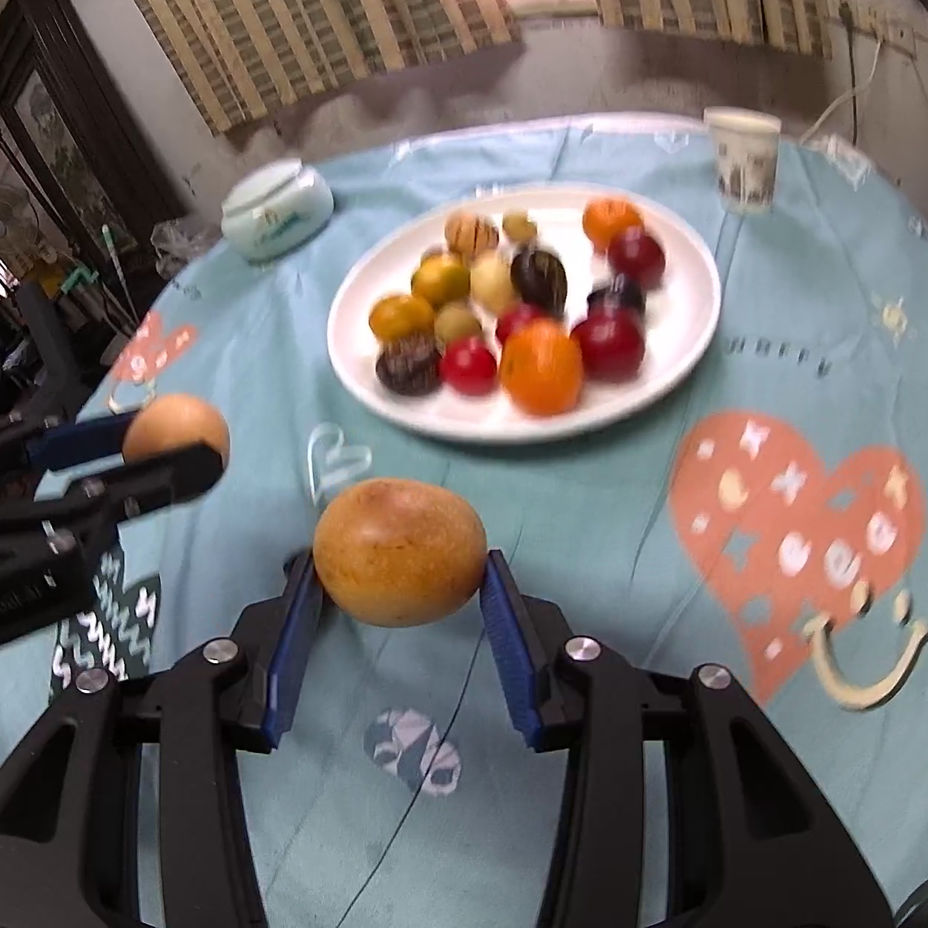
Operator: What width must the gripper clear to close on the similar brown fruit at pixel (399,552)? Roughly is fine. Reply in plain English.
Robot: Maybe 4 centimetres.
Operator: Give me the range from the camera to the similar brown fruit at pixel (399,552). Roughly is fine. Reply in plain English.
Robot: 10 centimetres or so.
